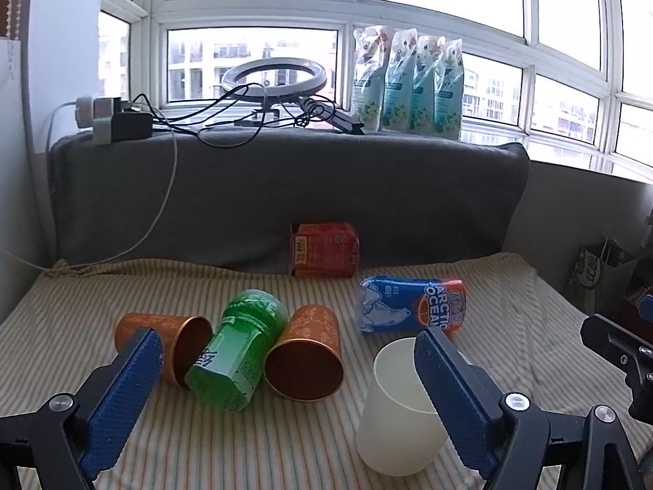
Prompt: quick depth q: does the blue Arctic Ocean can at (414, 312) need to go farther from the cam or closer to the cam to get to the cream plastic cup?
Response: Closer

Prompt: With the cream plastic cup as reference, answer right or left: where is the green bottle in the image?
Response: Left

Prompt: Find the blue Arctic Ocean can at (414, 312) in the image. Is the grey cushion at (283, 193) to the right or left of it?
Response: Left

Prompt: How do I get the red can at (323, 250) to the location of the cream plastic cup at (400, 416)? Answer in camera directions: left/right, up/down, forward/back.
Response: Right 2.2 centimetres, down 9.3 centimetres and back 29.3 centimetres

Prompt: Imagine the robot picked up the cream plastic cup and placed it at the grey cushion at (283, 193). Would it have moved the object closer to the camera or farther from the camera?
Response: Farther

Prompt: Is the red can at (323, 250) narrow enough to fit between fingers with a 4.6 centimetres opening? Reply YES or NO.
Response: NO

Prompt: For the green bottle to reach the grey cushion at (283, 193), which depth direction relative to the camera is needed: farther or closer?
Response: Farther

